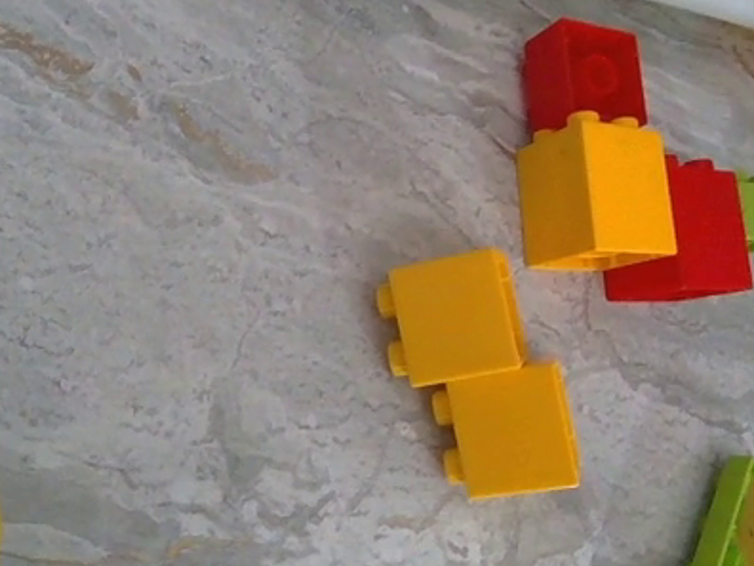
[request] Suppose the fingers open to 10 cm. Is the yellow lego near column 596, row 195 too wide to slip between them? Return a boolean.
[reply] False
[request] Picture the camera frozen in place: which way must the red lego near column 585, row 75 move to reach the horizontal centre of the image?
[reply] left
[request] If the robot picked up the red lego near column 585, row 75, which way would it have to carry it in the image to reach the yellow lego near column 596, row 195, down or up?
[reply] down
